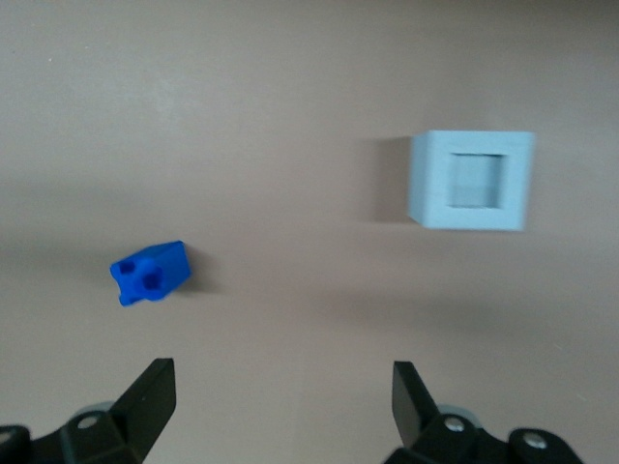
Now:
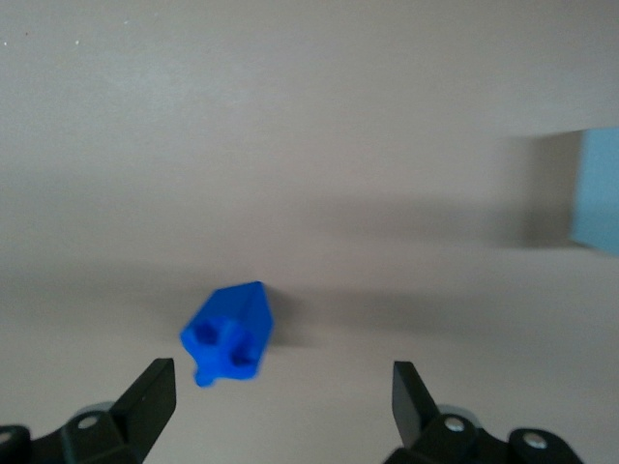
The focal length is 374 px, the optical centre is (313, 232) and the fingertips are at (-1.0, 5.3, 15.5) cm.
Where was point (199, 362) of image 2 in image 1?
[121, 286]
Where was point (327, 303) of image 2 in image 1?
[233, 260]
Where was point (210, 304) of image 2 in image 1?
[140, 252]
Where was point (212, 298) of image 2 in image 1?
[143, 250]
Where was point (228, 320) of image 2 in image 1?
[145, 258]
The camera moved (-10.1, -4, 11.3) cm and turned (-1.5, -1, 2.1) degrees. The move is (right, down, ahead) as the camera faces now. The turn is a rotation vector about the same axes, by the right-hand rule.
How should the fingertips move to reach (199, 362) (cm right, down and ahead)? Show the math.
In image 1: (121, 286)
Lens distortion: small
Corrected for the turn = (121, 286) rotated by (1.5, 1, -2.1) degrees = (132, 282)
Shift in y = 282 - 362 = -80 px
Pixels from centre = 282 - 232 = 50 px
Depth = (focal length * move down - pixels from centre * move ahead) / shift = (374 * (-4) - 50 * 11.3) / (-80) = (-1496 - 565) / (-80) = -2061 / (-80) = 25.8 cm
Right of the camera = (x - centre x) * depth / focal length = (199 - 313) * 25.8 / 374 = -7.9 cm
Down from the camera = (y - centre y) * depth / focal length = (362 - 232) * 25.8 / 374 = 9.0 cm
From the fingertips = (right, down, depth) - fingertips = (-7.9, 9.0, 25.8) - (-1.0, 5.3, 15.5) = (-6.9, 3.7, 10.3) cm
Between the fingers? no
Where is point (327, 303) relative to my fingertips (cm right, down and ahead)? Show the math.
In image 1: (233, 260)
Lens distortion: small
Corrected for the turn = (233, 260) rotated by (1.5, 1, -2.1) degrees = (241, 253)
Shift in x = 241 - 327 = -86 px
Pixels from centre = 241 - 313 = -72 px
Depth = (focal length * move right - pixels from centre * move ahead) / shift = (374 * (-10.1) - (-72) * 11.3) / (-86) = (-3777.4 - (-813.6)) / (-86) = -2963.8 / (-86) = 34.5 cm
Right of the camera = (x - centre x) * depth / focal length = (327 - 313) * 34.5 / 374 = 1.3 cm
Down from the camera = (y - centre y) * depth / focal length = (303 - 232) * 34.5 / 374 = 6.5 cm
From the fingertips = (right, down, depth) - fingertips = (1.3, 6.5, 34.5) - (-1.0, 5.3, 15.5) = (2.3, 1.2, 19.0) cm
Between the fingers? no
